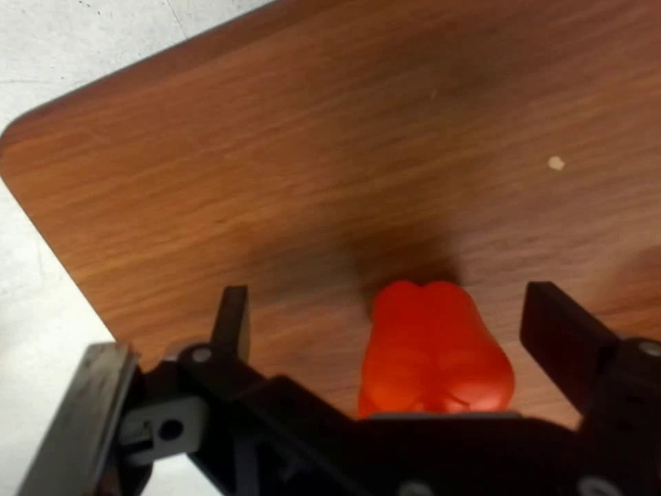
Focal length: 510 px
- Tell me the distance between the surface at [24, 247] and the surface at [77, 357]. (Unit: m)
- 0.326 meters
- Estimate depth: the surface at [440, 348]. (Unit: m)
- 0.163 meters
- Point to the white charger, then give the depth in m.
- I can't find the white charger in this picture.
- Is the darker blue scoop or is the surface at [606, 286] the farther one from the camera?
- I can't answer that: there isn't a darker blue scoop in the photo.
